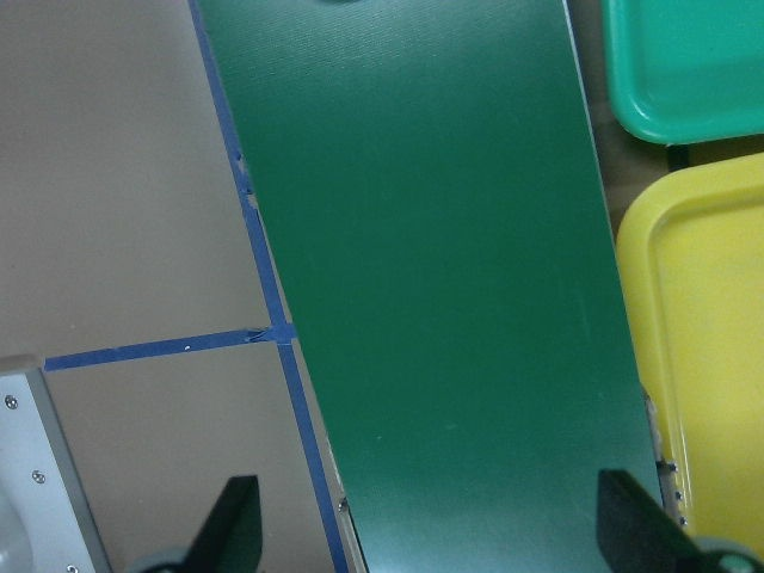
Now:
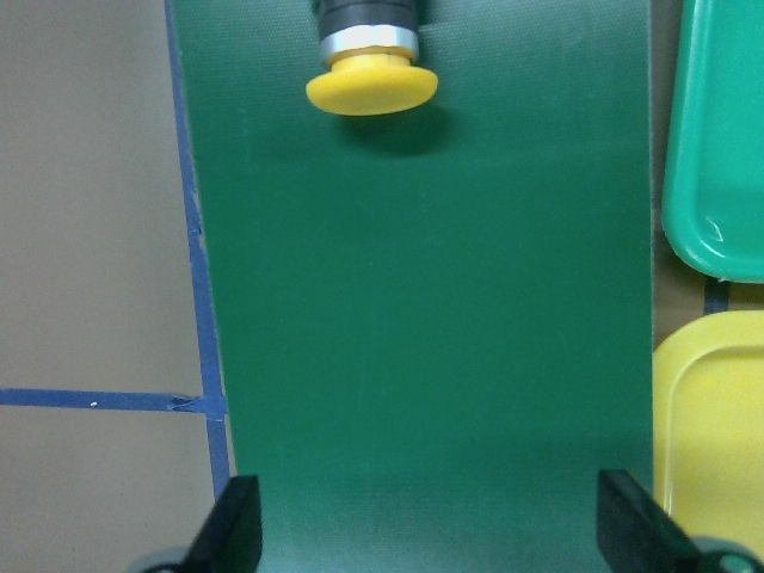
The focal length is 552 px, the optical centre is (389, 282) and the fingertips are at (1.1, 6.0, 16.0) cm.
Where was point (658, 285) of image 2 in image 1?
[627, 164]
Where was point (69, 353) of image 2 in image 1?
[162, 310]
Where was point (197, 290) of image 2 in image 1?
[253, 239]
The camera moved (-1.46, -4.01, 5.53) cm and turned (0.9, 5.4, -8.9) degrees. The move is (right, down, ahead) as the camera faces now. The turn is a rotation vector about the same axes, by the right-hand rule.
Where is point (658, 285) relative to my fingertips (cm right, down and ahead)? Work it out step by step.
Match in image 1: (627, 164)
Lens distortion: small
Corrected for the turn = (627, 164) rotated by (-0.9, -5.4, 8.9) degrees = (581, 210)
Parallax in x = 581 - 658 = -77 px
Pixels from centre = 581 - 389 = 192 px
Depth = (focal length * move right - pixels from centre * move ahead) / parallax = (552 * (-1.46) - 192 * 5.53) / (-77) = (-805.92 - 1061.76) / (-77) = -1867.68 / (-77) = 24.3 cm
Right of the camera = (x - centre x) * depth / focal length = (658 - 389) * 24.3 / 552 = 11.8 cm
Down from the camera = (y - centre y) * depth / focal length = (285 - 282) * 24.3 / 552 = 0.1 cm
Offset = (right, down, depth) - fingertips = (11.8, 0.1, 24.3) - (1.1, 6.0, 16.0) = (10.7, -5.9, 8.3) cm
Is that point where the fingertips would close? no
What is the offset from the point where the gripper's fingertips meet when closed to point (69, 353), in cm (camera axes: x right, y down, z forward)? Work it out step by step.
Match in image 1: (162, 310)
Lens distortion: small
Corrected for the turn = (162, 310) rotated by (-0.9, -5.4, 8.9) degrees = (96, 279)
Parallax in y = 279 - 353 = -74 px
Pixels from centre = 279 - 282 = -3 px
Depth = (focal length * move down - pixels from centre * move ahead) / parallax = (552 * (-4.01) - (-3) * 5.53) / (-74) = (-2213.52 - (-16.59)) / (-74) = -2196.93 / (-74) = 29.7 cm
Right of the camera = (x - centre x) * depth / focal length = (69 - 389) * 29.7 / 552 = -17.2 cm
Down from the camera = (y - centre y) * depth / focal length = (353 - 282) * 29.7 / 552 = 3.8 cm
Offset = (right, down, depth) - fingertips = (-17.2, 3.8, 29.7) - (1.1, 6.0, 16.0) = (-18.3, -2.2, 13.7) cm
Is that point where the fingertips would close? no
